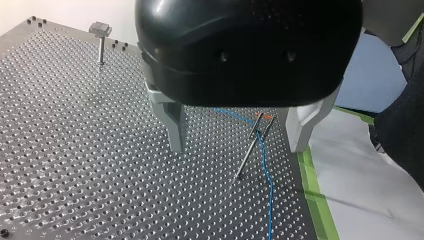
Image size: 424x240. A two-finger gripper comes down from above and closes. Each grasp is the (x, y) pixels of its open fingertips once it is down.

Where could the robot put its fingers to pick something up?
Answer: [[244, 128], [263, 139]]

